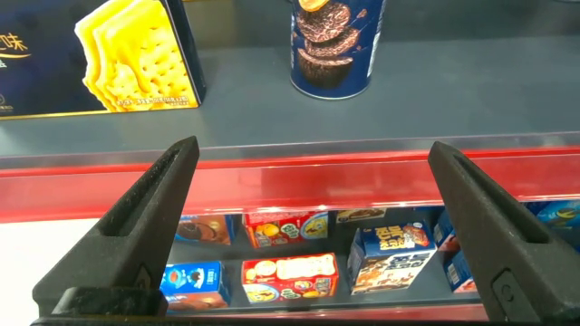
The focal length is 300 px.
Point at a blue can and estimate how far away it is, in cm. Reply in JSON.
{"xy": [335, 23], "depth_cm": 19.6}
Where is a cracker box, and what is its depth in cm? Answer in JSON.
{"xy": [285, 279], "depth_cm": 41.3}
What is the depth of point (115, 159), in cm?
21.3
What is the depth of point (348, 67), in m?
0.218
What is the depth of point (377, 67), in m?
0.263
